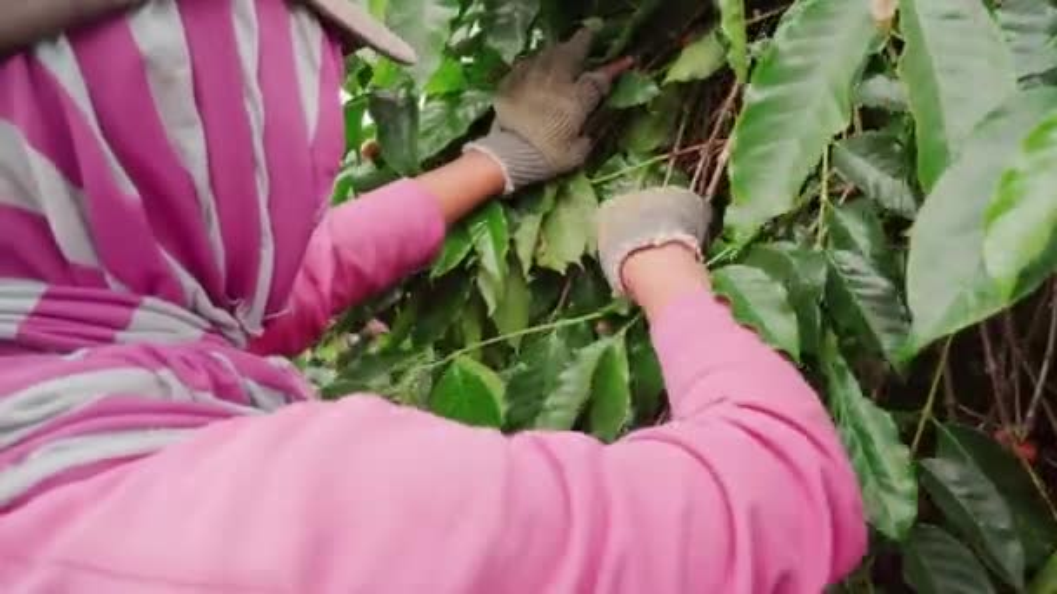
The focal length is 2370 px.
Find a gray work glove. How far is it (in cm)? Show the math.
Position in the image: (545, 113)
Opposite edges: (506, 191), (590, 32)
Apparent size = sqrt((590 - 506)**2 + (191 - 32)**2) = 180 px
Physical size ~ 16.7 cm
Distance = focal length * physical size / apparent size = 2370 * 16.7 / 180 = 219.9 cm
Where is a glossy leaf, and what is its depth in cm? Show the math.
Position in the image: (871, 448)
Opposite edges: (826, 341), (906, 534)
Apparent size = sqrt((906 - 826)**2 + (534 - 341)**2) = 209 px
Physical size ~ 16.7 cm
Distance = focal length * physical size / apparent size = 2370 * 16.7 / 209 = 189.4 cm
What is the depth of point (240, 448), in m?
1.52
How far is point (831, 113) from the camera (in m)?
1.64
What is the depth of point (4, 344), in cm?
159.0
